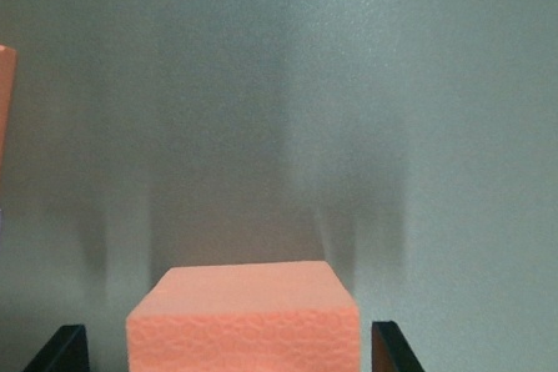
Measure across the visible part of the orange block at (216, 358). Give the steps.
Real size ~ 5.9 cm
Opposite edges: (128, 362), (358, 354)
Size in pixels = sqrt((358 - 128)**2 + (362 - 354)**2) = 230 px
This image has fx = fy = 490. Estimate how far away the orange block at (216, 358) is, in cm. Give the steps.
Distance from the camera = focal length * real size / size in pixels = 490 * 5.9 / 230 = 12.6 cm
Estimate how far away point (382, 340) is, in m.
0.134
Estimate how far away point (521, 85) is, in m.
0.185
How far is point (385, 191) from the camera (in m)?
0.183
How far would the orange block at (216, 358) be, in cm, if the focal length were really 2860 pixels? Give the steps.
Distance from the camera = focal length * real size / size in pixels = 2860 * 5.9 / 230 = 73.4 cm
